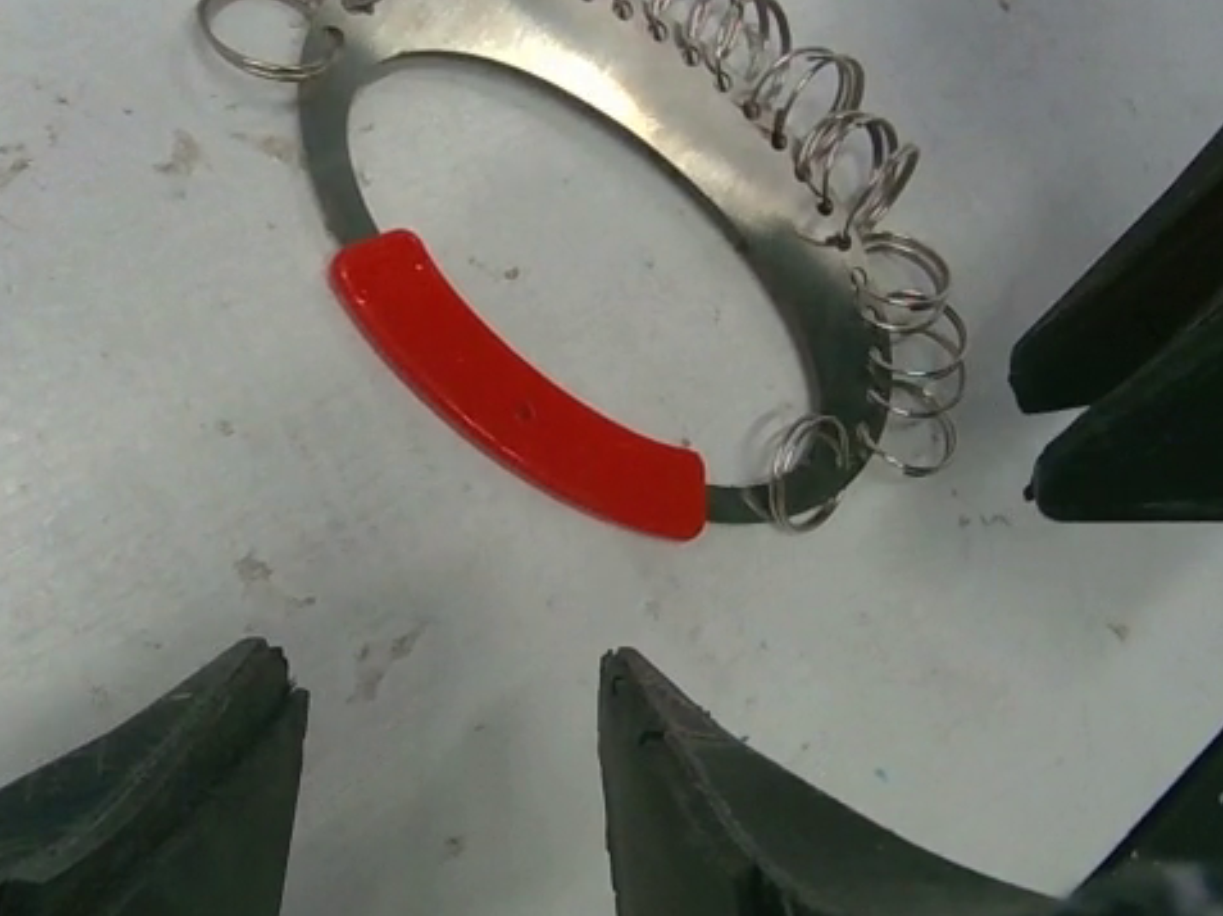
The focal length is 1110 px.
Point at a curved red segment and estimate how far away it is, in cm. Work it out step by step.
Location: (624, 475)
Opposite edges: (337, 255), (695, 533)
Span in pixels = √((695 - 337)² + (533 - 255)²) = 453 px
True span ≈ 8.2 cm
Depth = focal length × true span / span in pixels = 1110 × 8.2 / 453 = 20.1 cm
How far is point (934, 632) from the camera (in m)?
0.23
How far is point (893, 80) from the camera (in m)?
0.24
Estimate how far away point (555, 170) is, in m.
0.21
